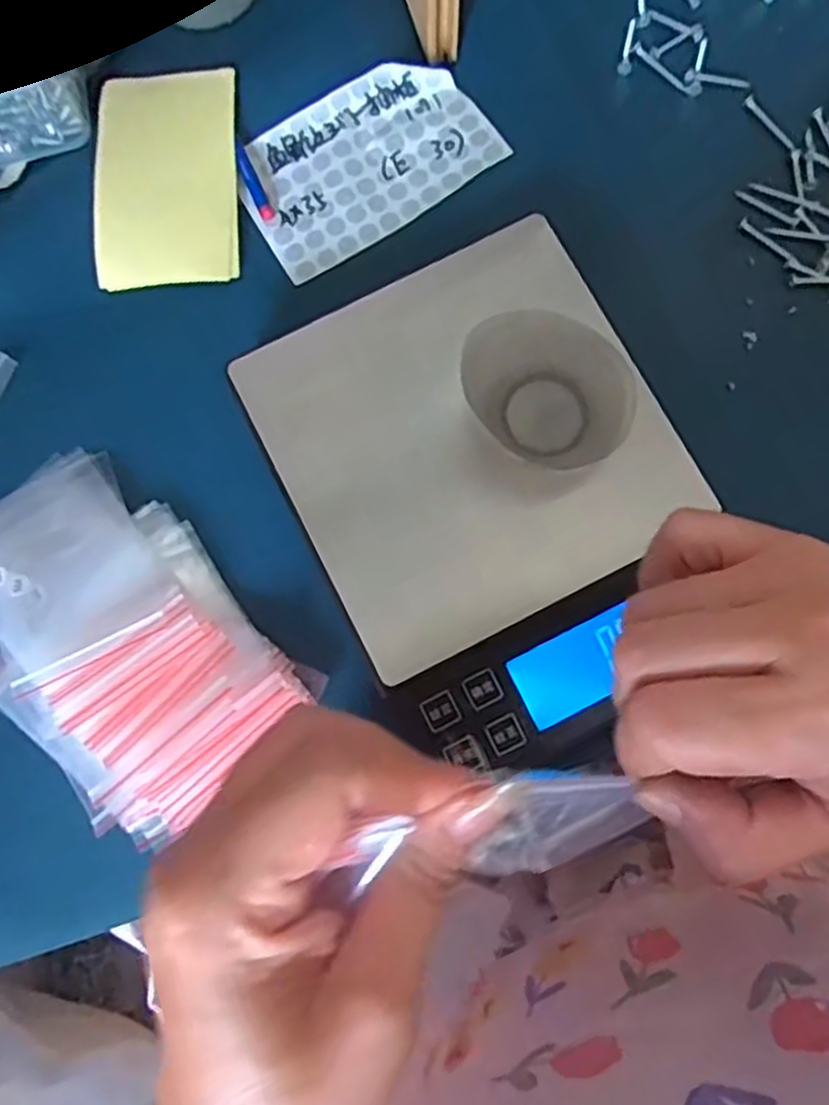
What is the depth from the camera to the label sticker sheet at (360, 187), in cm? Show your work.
Edges: (258, 229), (472, 101)
Real size across the line of sight ≈ 12.6 cm
Size in pixels = √((472 - 258)² + (229 - 101)²) = 249 px
Focal length ≈ 750 px
Distance = focal length · real size / size in pixels = 750 · 12.6 / 249 = 38.0 cm
